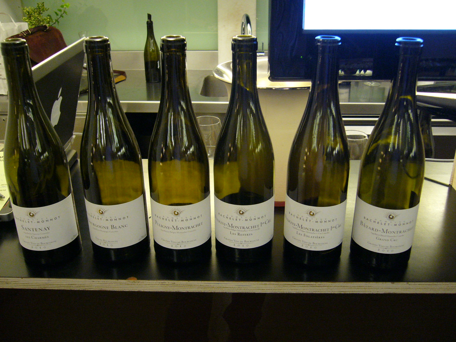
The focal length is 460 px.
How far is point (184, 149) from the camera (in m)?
0.568
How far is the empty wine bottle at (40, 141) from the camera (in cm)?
60.8
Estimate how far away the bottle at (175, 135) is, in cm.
60.9
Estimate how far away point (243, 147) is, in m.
0.568
